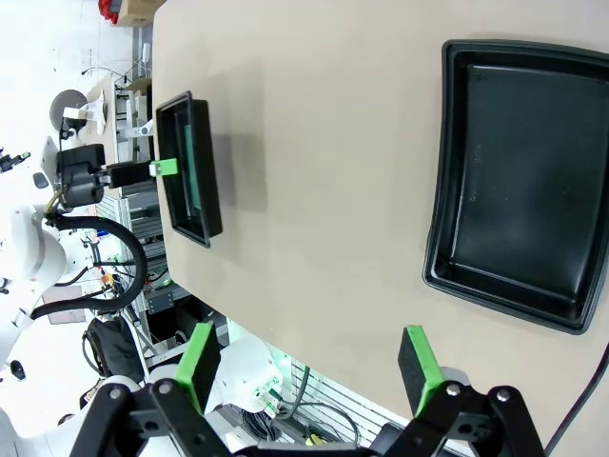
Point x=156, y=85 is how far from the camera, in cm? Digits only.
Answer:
58.7
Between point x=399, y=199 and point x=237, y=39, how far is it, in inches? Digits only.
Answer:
12.0
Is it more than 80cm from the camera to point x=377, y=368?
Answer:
No.
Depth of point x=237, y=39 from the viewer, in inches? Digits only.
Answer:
15.6
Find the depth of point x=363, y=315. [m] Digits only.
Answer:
0.358
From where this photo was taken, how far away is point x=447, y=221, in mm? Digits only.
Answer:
249
